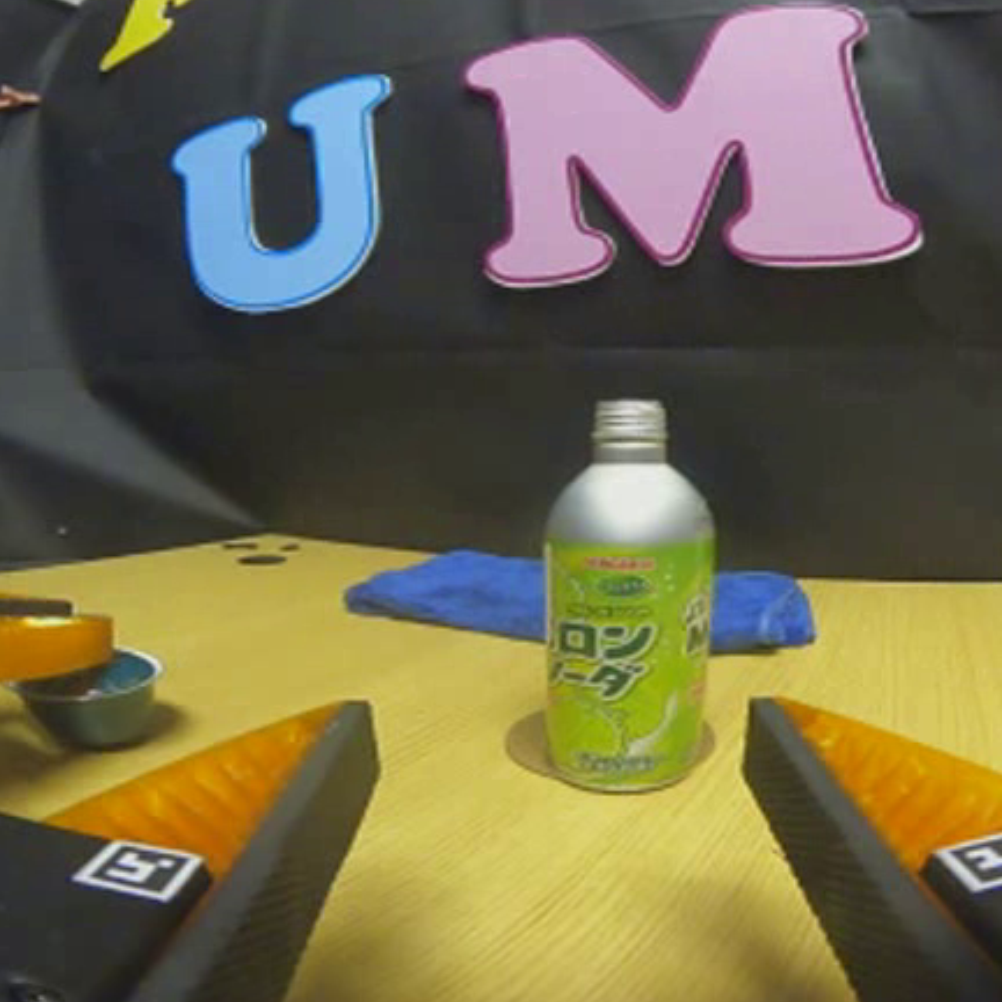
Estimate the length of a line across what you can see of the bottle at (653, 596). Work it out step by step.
True size ≈ 6.5 cm
Opposite edges: (543, 596), (715, 596)
Size in the image = 715 - 543 = 172 px
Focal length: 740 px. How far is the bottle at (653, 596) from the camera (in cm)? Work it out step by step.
Depth = focal length × true size / size in the image = 740 × 6.5 / 172 = 28.0 cm
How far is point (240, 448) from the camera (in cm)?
81.0
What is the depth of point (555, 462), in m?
0.689
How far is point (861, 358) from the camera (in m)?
0.570
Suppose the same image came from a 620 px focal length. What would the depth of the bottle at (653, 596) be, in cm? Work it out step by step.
Depth = focal length × true size / size in the image = 620 × 6.5 / 172 = 23.4 cm
